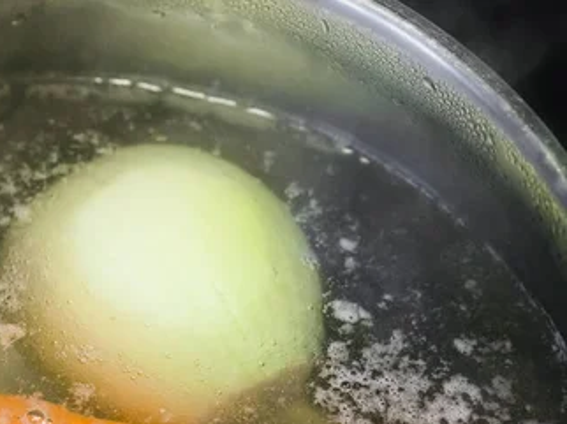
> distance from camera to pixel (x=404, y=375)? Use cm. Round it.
39 centimeters.
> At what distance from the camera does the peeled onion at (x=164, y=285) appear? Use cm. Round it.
39 centimeters.
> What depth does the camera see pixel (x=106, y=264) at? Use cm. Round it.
39 centimeters.
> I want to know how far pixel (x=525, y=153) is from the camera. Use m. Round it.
0.39 meters.
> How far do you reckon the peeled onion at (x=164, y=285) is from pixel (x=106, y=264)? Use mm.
14 millimeters.
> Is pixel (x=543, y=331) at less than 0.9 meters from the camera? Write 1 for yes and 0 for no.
1
